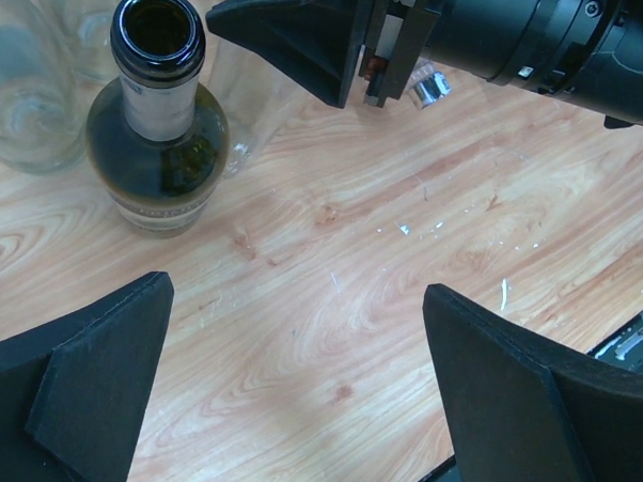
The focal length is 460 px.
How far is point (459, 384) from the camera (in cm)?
11.6
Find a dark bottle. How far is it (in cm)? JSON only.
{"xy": [155, 126], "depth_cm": 18.3}
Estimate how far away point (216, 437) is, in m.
0.404
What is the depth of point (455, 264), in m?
0.489
